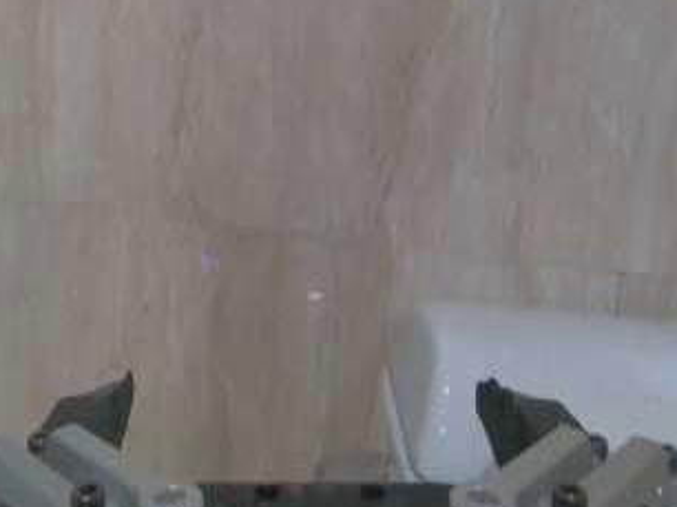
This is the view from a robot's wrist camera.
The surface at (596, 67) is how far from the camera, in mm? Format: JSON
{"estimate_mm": 609}

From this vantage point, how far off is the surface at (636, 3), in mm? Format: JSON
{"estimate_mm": 600}

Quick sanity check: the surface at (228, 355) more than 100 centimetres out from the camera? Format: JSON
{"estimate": false}

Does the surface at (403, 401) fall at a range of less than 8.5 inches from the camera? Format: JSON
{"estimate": false}

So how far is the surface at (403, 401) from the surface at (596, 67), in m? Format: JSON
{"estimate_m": 0.271}

